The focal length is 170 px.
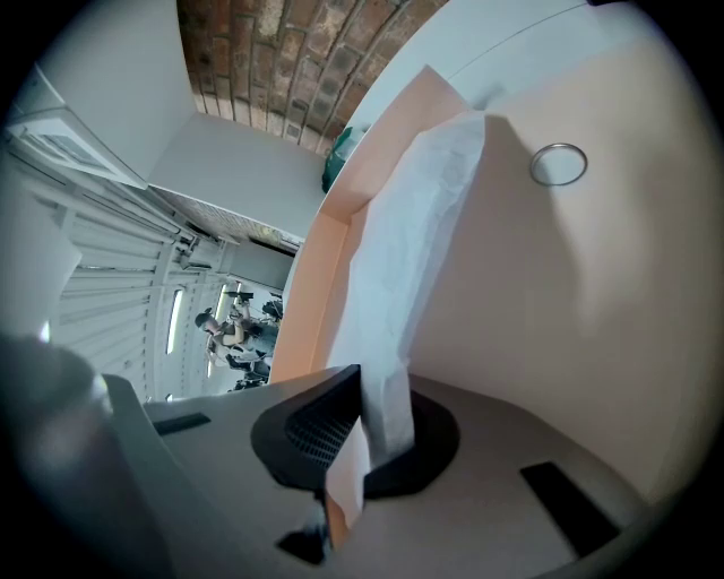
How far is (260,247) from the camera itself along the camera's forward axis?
216.1 centimetres

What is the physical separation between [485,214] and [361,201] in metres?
0.137

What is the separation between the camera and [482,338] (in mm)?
91

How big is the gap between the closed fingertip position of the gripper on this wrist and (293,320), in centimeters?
9.6

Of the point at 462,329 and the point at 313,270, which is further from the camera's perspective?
the point at 313,270

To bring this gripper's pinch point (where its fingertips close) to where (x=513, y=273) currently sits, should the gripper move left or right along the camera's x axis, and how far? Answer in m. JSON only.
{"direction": "right", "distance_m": 0.096}

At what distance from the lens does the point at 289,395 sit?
0.217ft

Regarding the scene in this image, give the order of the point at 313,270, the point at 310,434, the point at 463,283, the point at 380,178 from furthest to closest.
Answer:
1. the point at 313,270
2. the point at 380,178
3. the point at 463,283
4. the point at 310,434

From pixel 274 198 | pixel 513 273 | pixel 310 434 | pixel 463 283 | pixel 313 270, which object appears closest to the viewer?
pixel 310 434

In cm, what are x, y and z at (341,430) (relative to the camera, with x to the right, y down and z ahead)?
(-1.3, 8.4, 8.2)

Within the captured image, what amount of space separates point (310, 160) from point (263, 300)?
3.159 m

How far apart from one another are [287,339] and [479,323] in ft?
0.560

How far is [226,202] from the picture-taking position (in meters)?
0.304

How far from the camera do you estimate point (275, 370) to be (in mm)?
156

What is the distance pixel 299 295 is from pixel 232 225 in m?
2.245

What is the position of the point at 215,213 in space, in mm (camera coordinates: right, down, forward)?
(-1512, -745, 1350)

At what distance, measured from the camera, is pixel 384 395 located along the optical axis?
0.090m

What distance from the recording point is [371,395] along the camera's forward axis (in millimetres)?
95

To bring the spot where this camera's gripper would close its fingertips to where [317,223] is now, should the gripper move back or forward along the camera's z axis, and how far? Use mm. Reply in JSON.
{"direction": "forward", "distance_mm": 92}

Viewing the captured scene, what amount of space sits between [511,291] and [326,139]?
1.880 feet

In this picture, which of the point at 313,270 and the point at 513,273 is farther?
the point at 313,270

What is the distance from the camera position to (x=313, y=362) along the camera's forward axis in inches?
6.57

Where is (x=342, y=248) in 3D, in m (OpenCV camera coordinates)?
(-0.026, -0.046, 0.204)

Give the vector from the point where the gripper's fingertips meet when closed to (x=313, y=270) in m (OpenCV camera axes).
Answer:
(-0.049, -0.070, 0.083)

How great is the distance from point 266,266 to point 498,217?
2553 millimetres

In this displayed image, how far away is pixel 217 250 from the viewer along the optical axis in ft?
10.216

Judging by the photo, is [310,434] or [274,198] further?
[274,198]
